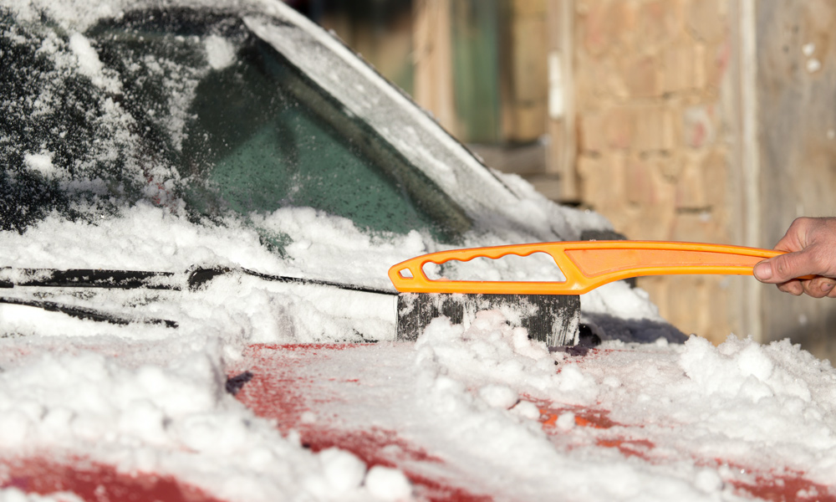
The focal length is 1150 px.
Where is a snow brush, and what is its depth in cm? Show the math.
Location: (553, 294)
Opposite edges: (399, 300), (780, 253)
Size in the image = √((780 − 399)² + (300 − 253)²) = 384 px
Real size ≈ 43.0 cm
Depth = focal length × real size / size in the image = 1150 × 43.0 / 384 = 128.8 cm
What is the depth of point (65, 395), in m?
0.990
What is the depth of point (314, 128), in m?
1.540
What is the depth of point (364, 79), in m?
1.681
